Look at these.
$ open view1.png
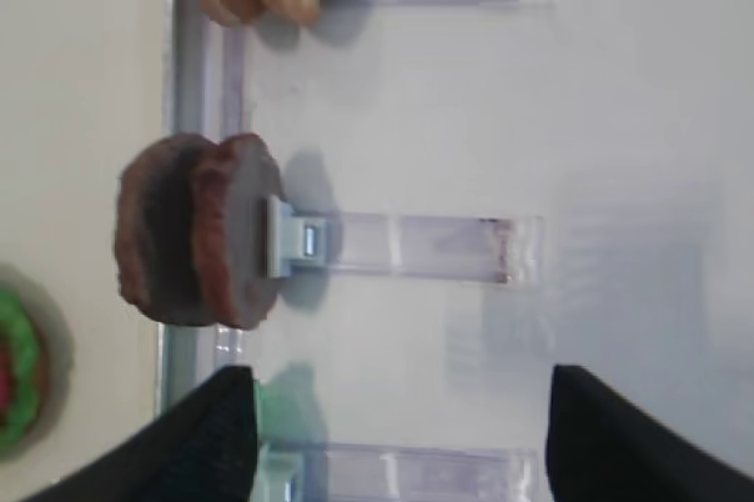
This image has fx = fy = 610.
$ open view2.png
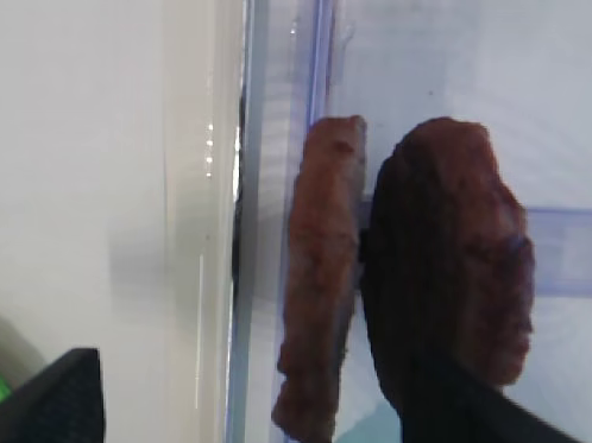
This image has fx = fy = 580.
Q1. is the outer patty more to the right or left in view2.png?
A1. right

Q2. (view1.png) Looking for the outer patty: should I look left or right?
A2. left

